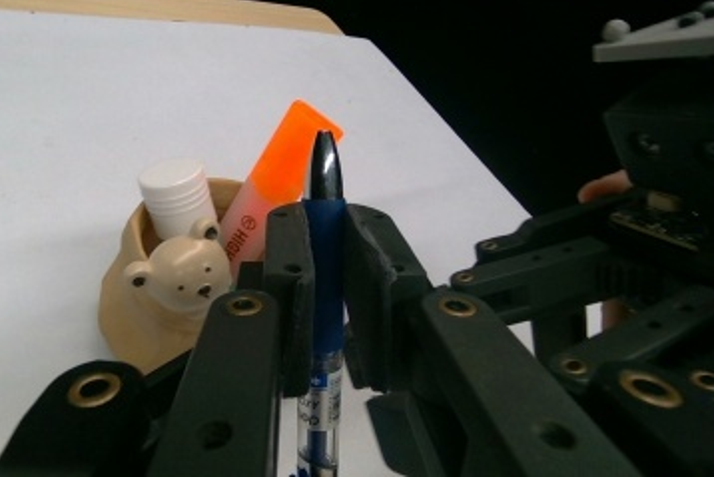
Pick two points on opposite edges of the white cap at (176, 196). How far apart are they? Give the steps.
Real size ≈ 2.4 cm
Edge pixels: (147, 205), (208, 187)
Size in pixels = √((208 - 147)² + (205 - 187)²) = 64 px
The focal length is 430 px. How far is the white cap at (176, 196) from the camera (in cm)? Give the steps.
Depth = focal length · real size / size in pixels = 430 · 2.4 / 64 = 16.1 cm
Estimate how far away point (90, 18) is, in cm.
35.9
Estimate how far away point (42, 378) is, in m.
0.194
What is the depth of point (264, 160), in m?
0.185
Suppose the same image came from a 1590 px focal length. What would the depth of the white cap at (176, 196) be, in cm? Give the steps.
Depth = focal length · real size / size in pixels = 1590 · 2.4 / 64 = 59.6 cm
